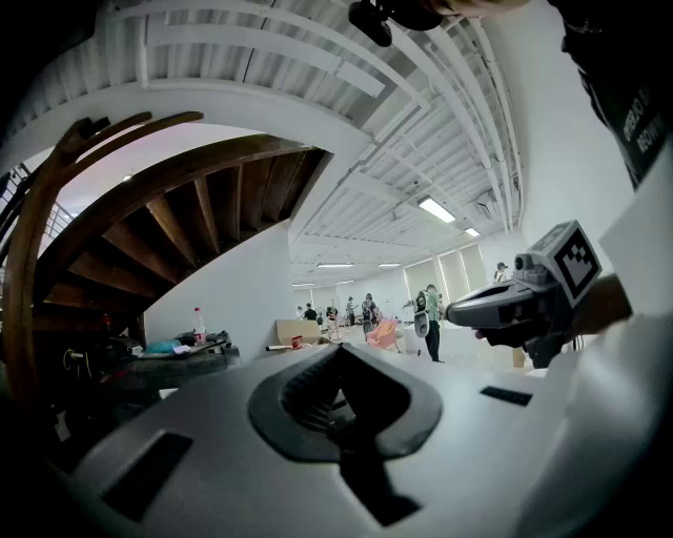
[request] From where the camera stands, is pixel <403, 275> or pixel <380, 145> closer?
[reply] pixel <380, 145>
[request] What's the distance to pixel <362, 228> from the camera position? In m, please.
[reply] 3.20
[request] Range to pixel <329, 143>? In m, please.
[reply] 1.00
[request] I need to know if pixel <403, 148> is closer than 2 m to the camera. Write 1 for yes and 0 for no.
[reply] 1
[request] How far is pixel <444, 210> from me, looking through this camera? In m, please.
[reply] 2.02
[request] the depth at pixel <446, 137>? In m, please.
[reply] 1.14
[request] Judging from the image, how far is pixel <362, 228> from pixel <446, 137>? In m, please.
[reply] 2.21
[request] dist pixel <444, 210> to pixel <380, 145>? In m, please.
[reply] 1.62
